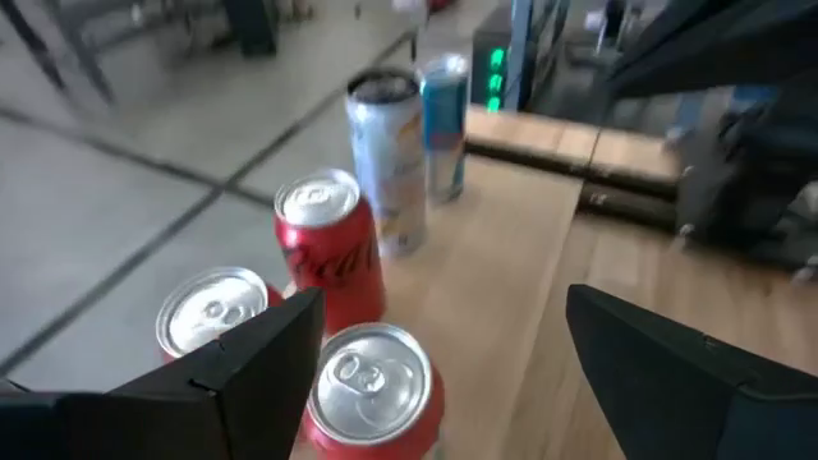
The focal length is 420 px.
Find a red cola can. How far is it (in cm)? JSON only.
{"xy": [325, 224], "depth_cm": 24.0}
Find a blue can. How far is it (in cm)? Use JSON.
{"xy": [444, 72], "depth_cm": 32.9}
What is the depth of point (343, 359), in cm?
17.0
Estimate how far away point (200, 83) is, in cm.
285.4
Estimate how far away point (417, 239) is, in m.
0.372
